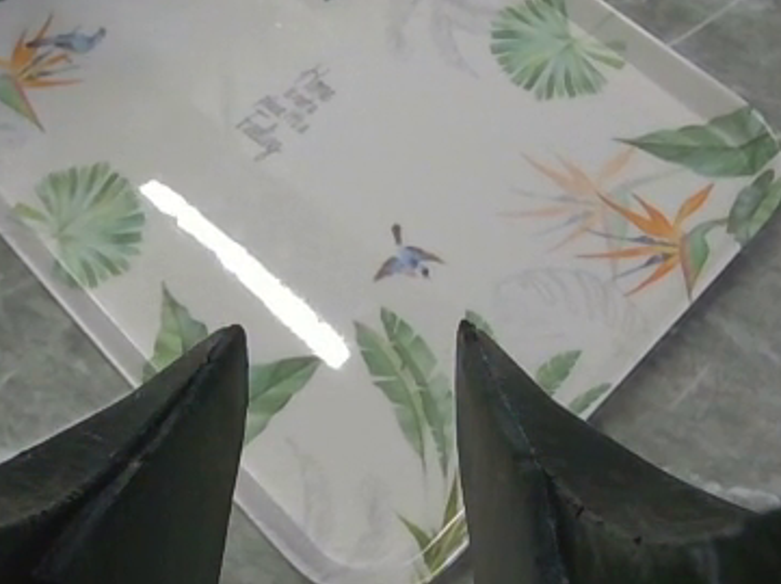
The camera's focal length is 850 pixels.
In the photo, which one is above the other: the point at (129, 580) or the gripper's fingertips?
The gripper's fingertips.

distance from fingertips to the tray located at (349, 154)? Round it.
29 cm.

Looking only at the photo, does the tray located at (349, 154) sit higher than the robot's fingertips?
Yes.

